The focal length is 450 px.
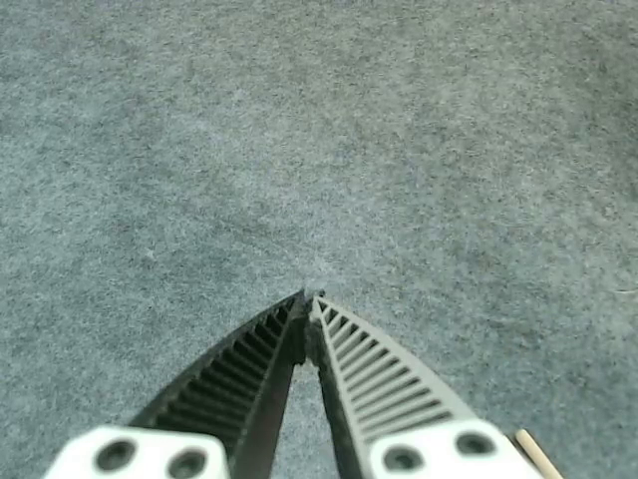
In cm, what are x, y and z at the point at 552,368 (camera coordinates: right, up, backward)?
(10.5, -5.8, -20.2)

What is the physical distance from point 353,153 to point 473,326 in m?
0.11

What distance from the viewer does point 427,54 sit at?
0.928 ft

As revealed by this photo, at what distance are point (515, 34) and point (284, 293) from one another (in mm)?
225

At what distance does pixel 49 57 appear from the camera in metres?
0.28

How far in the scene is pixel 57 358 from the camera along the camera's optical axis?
20.5cm

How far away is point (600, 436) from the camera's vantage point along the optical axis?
0.622 feet

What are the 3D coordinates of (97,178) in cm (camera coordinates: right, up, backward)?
(-12.0, 3.3, -24.6)

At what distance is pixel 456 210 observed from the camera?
0.23 meters

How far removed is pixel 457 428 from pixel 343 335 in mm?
38

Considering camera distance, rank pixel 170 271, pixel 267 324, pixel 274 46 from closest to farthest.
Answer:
pixel 267 324 < pixel 170 271 < pixel 274 46

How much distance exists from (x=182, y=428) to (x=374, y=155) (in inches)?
7.75

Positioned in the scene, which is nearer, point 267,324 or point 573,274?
point 267,324

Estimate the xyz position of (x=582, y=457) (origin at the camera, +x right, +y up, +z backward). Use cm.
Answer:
(11.0, -9.1, -18.6)

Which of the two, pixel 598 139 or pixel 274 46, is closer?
pixel 598 139

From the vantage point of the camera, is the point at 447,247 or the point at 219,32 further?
the point at 219,32

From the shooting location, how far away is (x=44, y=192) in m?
0.24

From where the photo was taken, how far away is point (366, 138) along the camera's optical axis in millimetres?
256

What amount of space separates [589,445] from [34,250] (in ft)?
0.89

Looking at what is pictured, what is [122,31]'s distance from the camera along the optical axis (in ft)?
0.97

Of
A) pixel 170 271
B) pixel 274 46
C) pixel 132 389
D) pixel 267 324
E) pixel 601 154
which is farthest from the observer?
pixel 274 46

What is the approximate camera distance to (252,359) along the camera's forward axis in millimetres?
103

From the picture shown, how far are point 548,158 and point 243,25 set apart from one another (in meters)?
0.20
